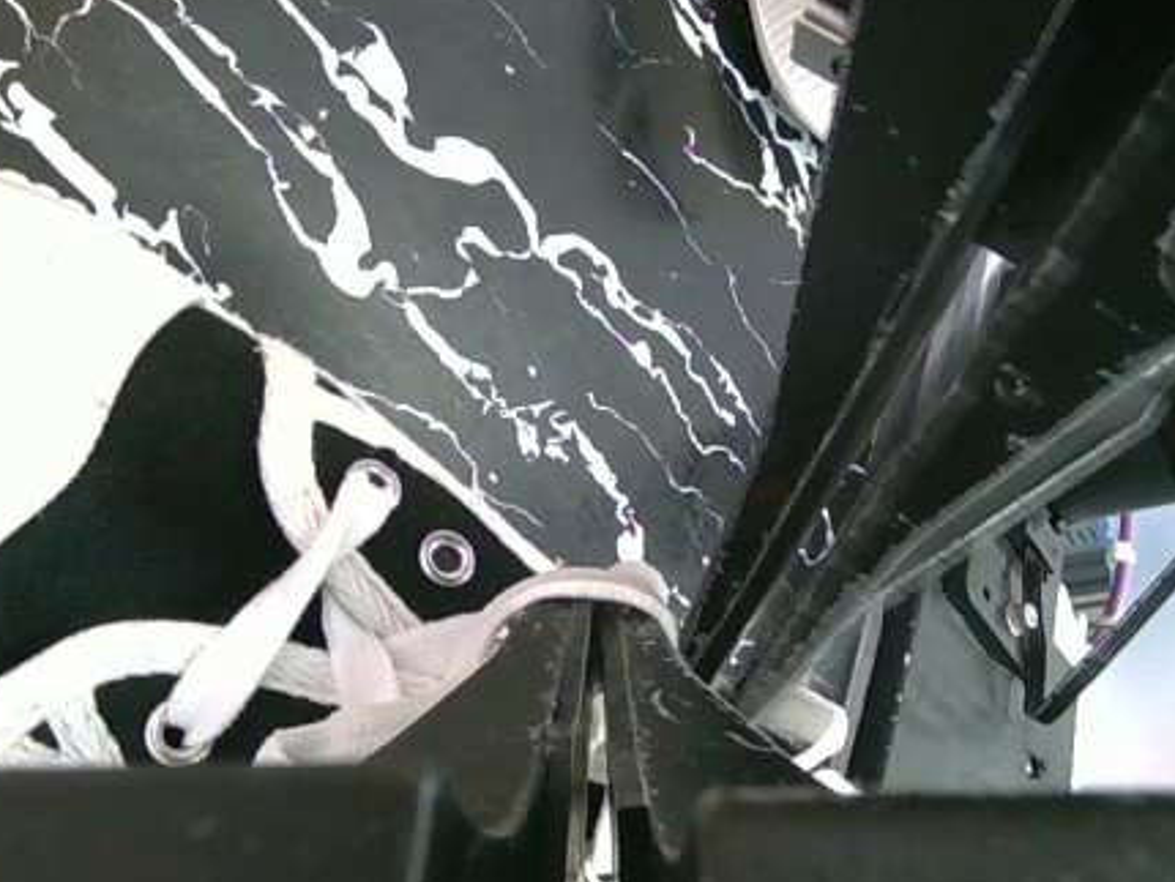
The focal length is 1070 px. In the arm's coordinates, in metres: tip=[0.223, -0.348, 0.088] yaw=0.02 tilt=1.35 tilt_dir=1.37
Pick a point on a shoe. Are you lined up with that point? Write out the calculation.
Shoe: at (72, 522)
Going straight down, the gripper lands at: (605, 609)
Offset right in the image: about -0.060 m
Offset up in the image: about 0.005 m
Image right, in the arm's axes = (cos(yaw), sin(yaw)) = (cos(0.02), sin(0.02)) = (1.000, 0.020)
Image up, in the arm's axes = (-sin(yaw), cos(yaw)) = (-0.020, 1.000)
Move = offset right * image right + offset up * image up = -0.060 * (1.000, 0.020) + 0.005 * (-0.020, 1.000) = (-0.060, 0.004) m
Goal = tip + move = (0.223, -0.348) + (-0.060, 0.004) = (0.163, -0.344) m
Distance to move = sqrt((-0.060)^2 + 0.004^2) = 0.060 m
Lined up (within 0.02 m)? 0.060 >= 0.02, so no
